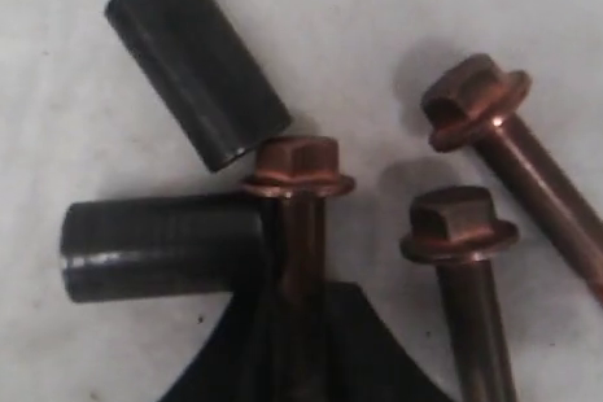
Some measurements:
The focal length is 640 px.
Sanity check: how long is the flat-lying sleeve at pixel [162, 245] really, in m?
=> About 0.032 m, I think.
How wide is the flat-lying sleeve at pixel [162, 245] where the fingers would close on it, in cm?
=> Somewhere near 1.6 cm.
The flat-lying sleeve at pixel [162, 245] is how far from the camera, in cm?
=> Maybe 10.1 cm.
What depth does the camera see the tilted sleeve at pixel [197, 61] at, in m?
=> I'd estimate 0.100 m.
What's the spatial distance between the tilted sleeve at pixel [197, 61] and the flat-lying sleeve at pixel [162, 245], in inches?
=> 1.2 in or so.
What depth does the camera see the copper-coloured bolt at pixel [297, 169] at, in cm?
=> Approximately 10.1 cm.
